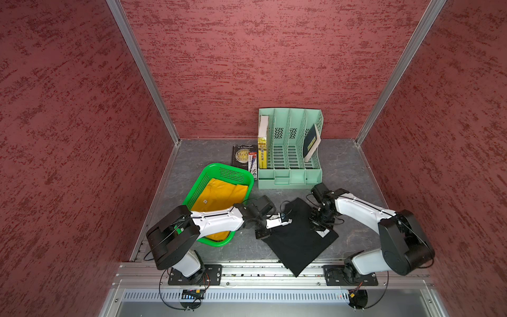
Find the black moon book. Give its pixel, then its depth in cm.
(240, 152), 113.9 cm
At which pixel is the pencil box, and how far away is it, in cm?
(252, 157), 109.4 cm
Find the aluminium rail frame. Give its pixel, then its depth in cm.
(264, 289), 74.5 cm
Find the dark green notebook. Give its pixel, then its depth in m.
(312, 139), 1.028 m
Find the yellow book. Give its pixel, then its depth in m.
(262, 136), 0.867 m
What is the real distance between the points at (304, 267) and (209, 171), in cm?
60.9
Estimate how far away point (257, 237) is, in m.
0.75
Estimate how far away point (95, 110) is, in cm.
65.5
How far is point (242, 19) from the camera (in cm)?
75.5
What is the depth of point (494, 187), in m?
0.55
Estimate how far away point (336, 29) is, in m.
0.78
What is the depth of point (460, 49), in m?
0.65
